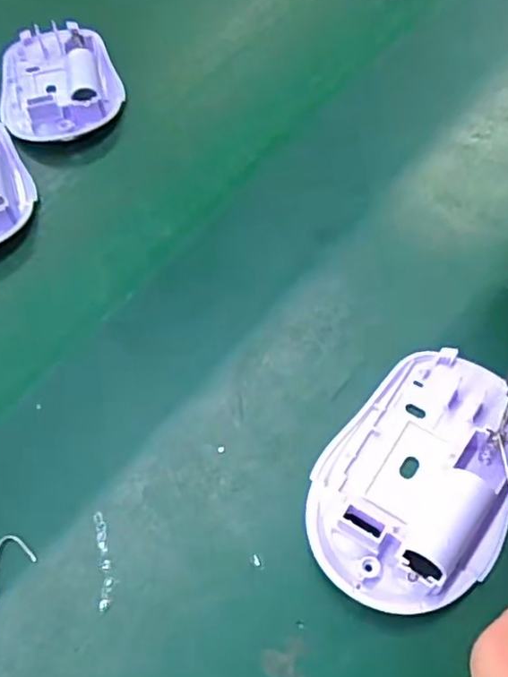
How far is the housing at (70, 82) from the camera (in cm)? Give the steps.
Opposite edges: (0, 92), (126, 92)
Physical span ≈ 6.4 cm
Span in the image = 126 − 0 = 126 px
Focal length ≈ 640 px
Depth = focal length × physical span ÷ span in the image = 640 × 6.4 ÷ 126 = 32.5 cm
